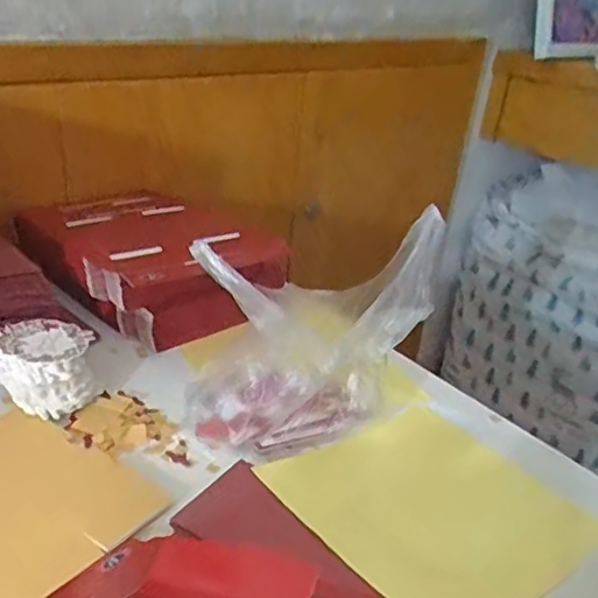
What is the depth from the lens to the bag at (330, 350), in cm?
59.2
